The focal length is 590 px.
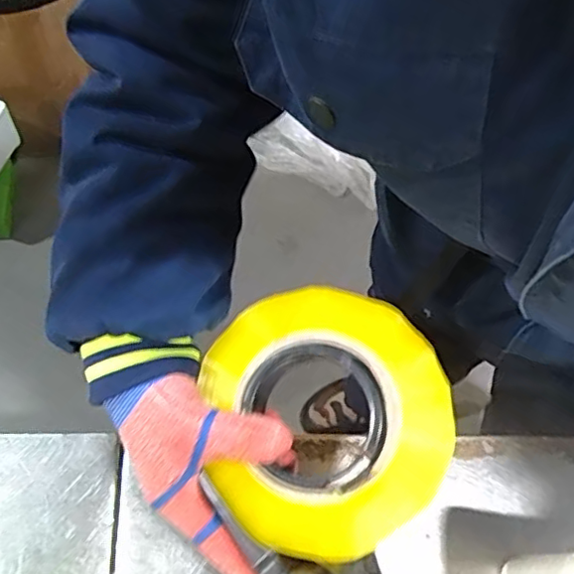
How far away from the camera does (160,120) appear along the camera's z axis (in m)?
0.32

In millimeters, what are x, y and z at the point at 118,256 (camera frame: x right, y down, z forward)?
(-89, -16, 303)

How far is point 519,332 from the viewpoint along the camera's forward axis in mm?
459

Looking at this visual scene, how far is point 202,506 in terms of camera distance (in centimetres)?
30.7

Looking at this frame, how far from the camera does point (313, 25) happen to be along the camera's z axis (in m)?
0.20

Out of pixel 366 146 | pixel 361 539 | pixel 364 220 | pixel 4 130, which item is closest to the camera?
pixel 366 146

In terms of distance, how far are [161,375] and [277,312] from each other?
0.240ft

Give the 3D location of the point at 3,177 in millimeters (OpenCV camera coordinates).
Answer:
(-570, -221, 1131)

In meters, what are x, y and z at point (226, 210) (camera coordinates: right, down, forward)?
(-0.037, -0.047, 0.357)

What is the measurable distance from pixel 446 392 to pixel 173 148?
7.46 inches

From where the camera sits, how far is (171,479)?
304 mm

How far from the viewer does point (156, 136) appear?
0.31 metres

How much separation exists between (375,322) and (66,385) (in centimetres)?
98.3

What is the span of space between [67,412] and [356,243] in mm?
716

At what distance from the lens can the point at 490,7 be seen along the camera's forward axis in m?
0.17

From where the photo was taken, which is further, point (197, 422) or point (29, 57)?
point (29, 57)

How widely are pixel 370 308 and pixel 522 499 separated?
0.715 ft

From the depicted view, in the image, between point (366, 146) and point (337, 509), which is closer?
point (366, 146)

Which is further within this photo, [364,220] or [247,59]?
[364,220]

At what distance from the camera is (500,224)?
25.0 centimetres

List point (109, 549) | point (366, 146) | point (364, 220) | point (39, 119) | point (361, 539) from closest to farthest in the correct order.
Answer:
point (366, 146) → point (361, 539) → point (109, 549) → point (39, 119) → point (364, 220)

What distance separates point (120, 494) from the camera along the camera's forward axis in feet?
1.35

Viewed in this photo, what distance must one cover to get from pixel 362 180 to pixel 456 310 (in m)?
0.89
